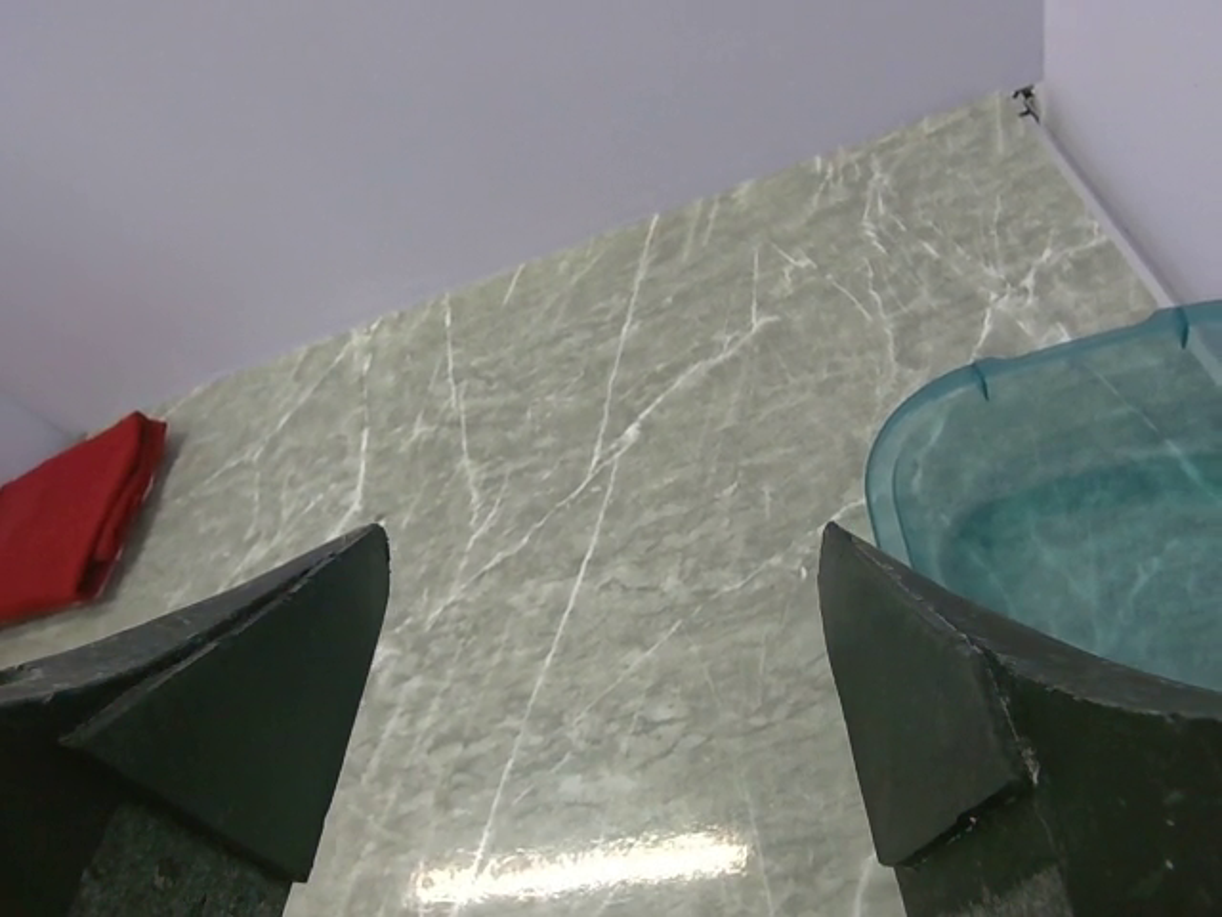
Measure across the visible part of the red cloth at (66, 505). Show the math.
Physical size: about 20.7 cm
Edge pixels: (15, 620), (99, 433)
Apparent size = sqrt((99 - 15)^2 + (620 - 433)^2) = 205 px
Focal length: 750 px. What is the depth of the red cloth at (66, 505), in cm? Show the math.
Distance = focal length * physical size / apparent size = 750 * 20.7 / 205 = 75.7 cm
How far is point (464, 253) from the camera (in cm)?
77.9
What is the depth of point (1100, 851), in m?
0.062
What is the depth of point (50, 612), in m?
0.754
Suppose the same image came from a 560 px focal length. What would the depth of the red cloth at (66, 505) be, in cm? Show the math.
Distance = focal length * physical size / apparent size = 560 * 20.7 / 205 = 56.5 cm
